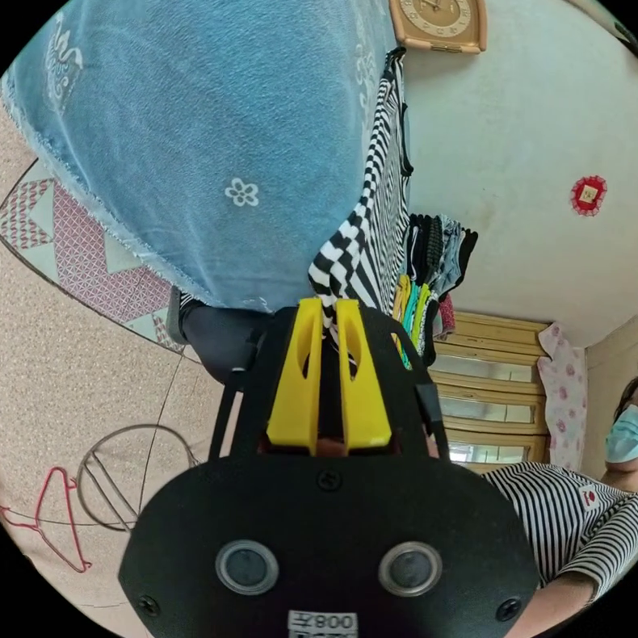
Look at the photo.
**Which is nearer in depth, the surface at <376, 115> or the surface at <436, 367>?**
the surface at <376, 115>

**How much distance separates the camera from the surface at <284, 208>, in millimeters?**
155 mm

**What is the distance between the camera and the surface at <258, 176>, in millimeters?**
129 mm

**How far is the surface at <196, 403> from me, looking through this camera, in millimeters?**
802 mm

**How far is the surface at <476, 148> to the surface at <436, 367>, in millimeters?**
1955 mm

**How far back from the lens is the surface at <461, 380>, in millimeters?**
1908 mm

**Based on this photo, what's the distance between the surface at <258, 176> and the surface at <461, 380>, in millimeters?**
2394 mm

